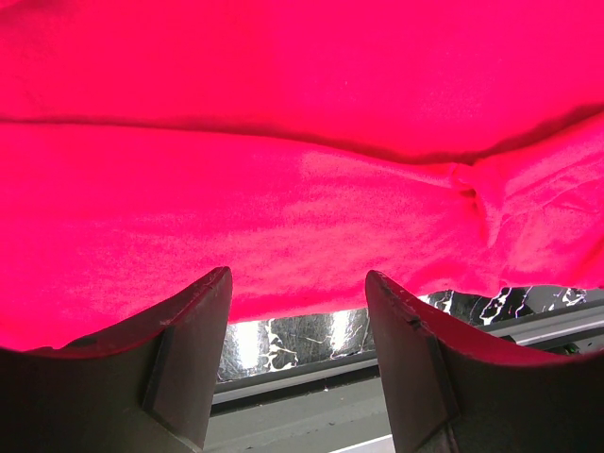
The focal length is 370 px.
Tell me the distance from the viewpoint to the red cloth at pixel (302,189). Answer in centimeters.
Around 20.9 cm.
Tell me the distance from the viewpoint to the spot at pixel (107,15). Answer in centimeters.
Around 14.2 cm.
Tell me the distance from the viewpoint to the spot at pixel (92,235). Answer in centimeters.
Around 18.8 cm.
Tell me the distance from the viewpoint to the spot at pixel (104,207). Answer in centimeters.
Around 18.2 cm.
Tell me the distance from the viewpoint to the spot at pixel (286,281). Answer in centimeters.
Around 24.6 cm.
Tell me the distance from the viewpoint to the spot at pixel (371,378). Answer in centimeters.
Around 35.7 cm.
